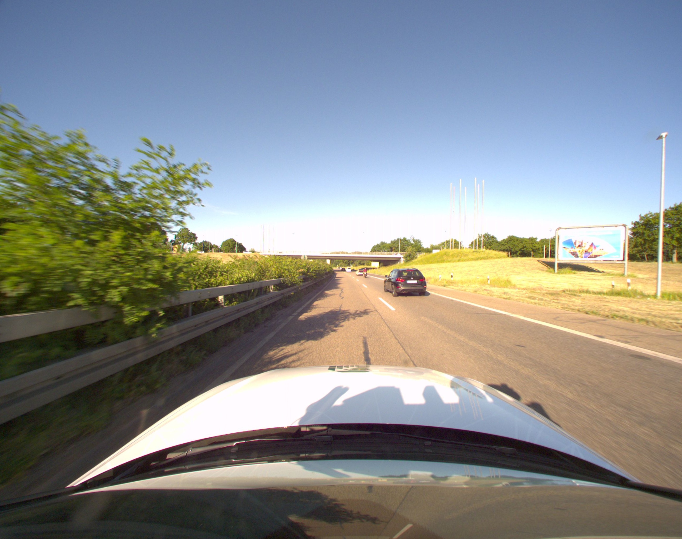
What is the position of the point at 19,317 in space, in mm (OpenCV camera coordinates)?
(-2854, 426, 2231)

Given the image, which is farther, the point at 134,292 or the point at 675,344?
the point at 675,344

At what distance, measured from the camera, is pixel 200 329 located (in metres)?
4.31

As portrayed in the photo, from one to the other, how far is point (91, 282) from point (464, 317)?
8.19 meters

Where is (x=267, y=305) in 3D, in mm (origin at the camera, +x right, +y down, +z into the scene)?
(-2537, 1207, 8323)

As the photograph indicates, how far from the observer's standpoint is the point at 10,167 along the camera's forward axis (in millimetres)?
2228

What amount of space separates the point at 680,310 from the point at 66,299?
17490mm

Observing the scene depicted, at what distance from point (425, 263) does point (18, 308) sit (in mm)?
68162

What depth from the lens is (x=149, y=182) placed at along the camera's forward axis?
3.19 meters

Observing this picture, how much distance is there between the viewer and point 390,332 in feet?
20.1

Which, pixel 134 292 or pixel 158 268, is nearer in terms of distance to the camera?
pixel 134 292

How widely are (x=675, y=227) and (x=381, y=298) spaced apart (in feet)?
259

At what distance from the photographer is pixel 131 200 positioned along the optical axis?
10.1 feet

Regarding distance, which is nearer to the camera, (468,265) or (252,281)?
(252,281)

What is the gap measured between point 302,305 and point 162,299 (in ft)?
26.2

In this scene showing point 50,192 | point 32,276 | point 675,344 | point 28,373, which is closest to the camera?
point 28,373

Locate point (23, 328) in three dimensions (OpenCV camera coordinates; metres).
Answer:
(-2.64, 0.48, 2.09)

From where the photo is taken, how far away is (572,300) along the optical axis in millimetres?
12004

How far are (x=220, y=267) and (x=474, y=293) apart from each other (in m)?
13.7

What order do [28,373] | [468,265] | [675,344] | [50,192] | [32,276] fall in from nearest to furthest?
[28,373]
[32,276]
[50,192]
[675,344]
[468,265]

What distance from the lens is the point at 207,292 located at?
16.0 ft

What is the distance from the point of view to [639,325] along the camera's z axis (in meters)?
6.49

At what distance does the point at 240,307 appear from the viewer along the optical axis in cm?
590
